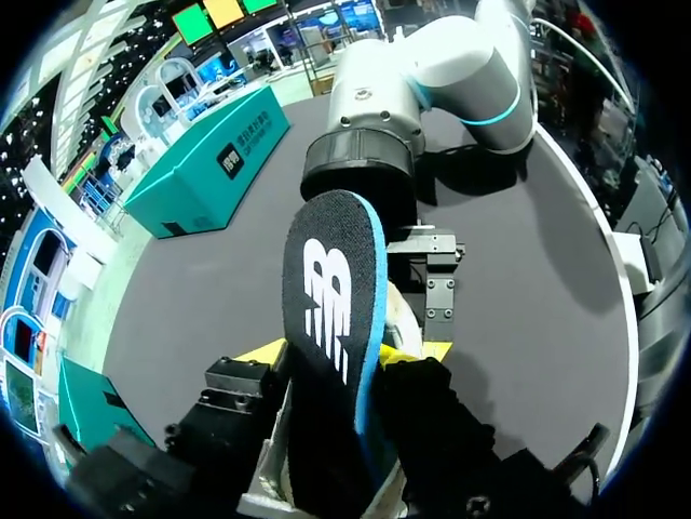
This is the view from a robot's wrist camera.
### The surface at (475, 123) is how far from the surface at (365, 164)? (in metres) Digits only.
0.184

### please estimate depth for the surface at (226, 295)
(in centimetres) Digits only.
27.9

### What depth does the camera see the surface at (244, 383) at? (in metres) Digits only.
0.071

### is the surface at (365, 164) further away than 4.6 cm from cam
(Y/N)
Y

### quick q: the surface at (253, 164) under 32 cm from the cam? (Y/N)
N

